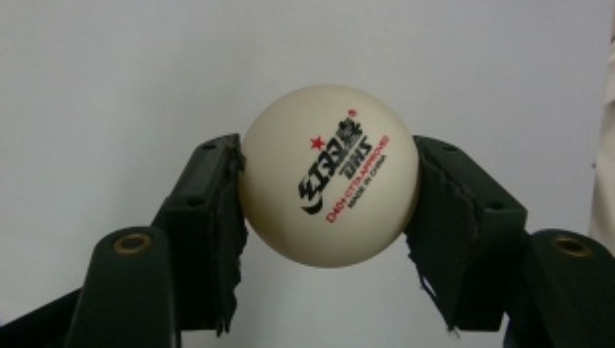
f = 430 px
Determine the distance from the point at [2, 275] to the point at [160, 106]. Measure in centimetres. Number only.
12.4

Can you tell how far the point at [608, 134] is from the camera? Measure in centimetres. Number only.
28.0

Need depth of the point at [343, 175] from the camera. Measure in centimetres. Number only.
7.8

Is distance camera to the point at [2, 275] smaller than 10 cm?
no

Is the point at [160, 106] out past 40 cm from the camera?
no

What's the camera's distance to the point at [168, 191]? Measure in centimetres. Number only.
23.6

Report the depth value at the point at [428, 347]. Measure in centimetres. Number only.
22.3

